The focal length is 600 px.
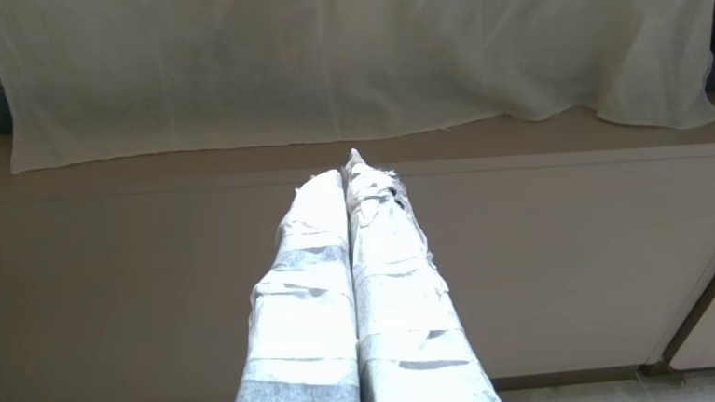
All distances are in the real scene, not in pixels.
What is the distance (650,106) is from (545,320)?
272 mm

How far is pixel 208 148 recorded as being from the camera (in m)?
0.55

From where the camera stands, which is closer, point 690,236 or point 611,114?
point 611,114

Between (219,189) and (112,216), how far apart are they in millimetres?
103

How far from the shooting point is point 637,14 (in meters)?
0.57

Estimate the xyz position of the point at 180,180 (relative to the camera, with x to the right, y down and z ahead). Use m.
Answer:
(-0.159, -0.018, 0.519)

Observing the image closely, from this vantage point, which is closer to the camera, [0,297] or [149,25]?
[149,25]

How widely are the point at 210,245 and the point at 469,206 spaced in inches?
10.04

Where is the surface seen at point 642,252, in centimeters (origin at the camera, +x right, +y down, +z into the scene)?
(30.6, 5.7, 67.8)

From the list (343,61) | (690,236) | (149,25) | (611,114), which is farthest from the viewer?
(690,236)

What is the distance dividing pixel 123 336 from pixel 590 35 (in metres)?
0.57

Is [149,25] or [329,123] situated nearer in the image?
[149,25]

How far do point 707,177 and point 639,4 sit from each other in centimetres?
18.7

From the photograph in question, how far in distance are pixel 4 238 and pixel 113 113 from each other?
155mm

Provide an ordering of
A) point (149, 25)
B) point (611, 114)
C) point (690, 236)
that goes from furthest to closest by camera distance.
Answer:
point (690, 236) > point (611, 114) > point (149, 25)

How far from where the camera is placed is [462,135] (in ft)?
1.91

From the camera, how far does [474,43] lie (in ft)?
1.88

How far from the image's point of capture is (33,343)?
61.6 centimetres

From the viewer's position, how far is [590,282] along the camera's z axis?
2.285ft

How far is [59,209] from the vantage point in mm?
514

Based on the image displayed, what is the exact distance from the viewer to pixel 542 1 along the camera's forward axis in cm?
57.0

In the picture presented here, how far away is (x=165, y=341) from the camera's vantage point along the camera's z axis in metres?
0.65

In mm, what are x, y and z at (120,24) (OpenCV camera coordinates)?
(-207, -153, 505)
